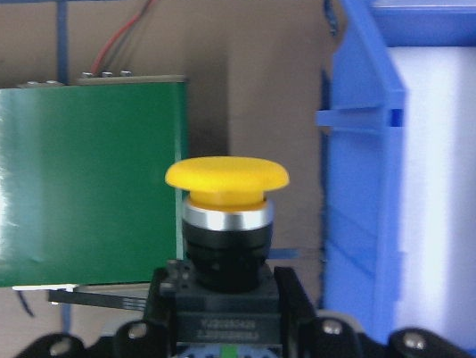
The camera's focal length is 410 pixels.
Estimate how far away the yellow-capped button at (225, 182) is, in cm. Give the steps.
Actual span ≈ 4.2 cm
Endpoints: (166, 181), (286, 184)
Span in the image = √((286 - 166)² + (184 - 181)²) = 120 px
Distance = focal length · actual span / span in the image = 410 · 4.2 / 120 = 14.3 cm
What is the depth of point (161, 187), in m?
0.310
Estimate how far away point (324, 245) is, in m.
0.384
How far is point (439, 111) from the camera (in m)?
0.347
